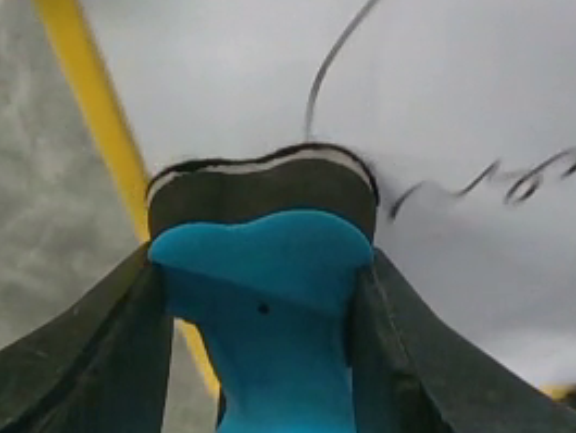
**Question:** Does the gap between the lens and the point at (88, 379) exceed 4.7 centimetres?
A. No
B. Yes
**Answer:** B. Yes

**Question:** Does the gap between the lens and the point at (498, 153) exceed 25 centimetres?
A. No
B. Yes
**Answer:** A. No

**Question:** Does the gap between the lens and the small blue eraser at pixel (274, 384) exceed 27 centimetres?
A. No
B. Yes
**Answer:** A. No

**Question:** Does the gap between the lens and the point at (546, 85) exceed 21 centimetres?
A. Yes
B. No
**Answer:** B. No

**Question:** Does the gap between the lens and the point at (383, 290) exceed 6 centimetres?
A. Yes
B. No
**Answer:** A. Yes

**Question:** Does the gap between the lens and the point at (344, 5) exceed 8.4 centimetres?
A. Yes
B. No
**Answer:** A. Yes

